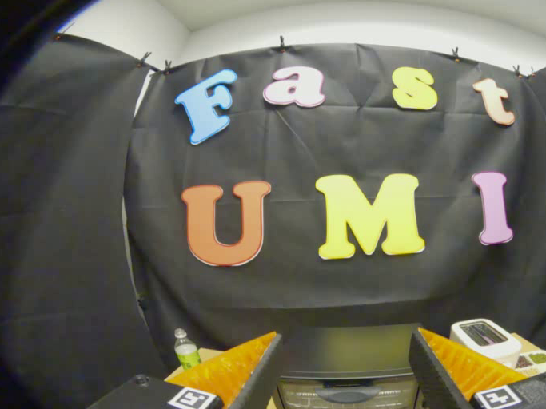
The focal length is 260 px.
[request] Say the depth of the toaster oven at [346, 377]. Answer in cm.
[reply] 31.8 centimetres
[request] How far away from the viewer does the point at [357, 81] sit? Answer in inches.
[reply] 35.1 inches
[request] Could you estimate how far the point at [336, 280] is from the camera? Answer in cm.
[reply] 73.1 centimetres
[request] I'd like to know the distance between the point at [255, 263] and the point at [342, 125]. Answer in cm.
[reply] 61.3 centimetres
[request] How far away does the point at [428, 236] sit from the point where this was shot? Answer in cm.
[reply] 70.7 centimetres
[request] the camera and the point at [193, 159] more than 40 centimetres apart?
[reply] Yes
